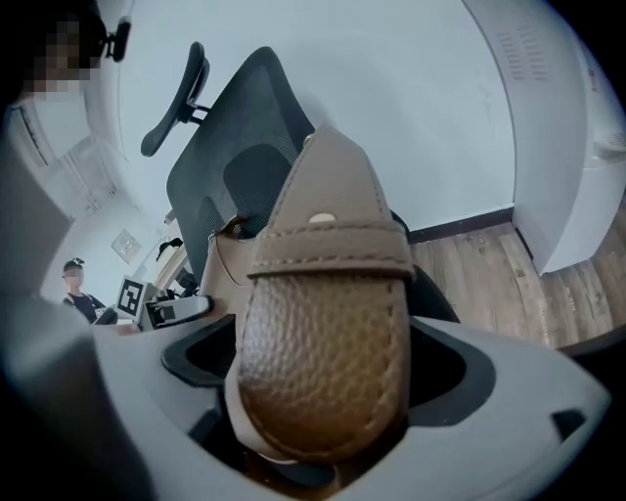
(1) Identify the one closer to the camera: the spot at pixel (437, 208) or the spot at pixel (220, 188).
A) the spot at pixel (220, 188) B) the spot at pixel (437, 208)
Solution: A) the spot at pixel (220, 188)
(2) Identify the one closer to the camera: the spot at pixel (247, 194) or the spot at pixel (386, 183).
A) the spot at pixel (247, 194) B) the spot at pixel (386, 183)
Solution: A) the spot at pixel (247, 194)
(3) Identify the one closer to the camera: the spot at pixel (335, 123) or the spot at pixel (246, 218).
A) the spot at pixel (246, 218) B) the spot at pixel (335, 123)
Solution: A) the spot at pixel (246, 218)
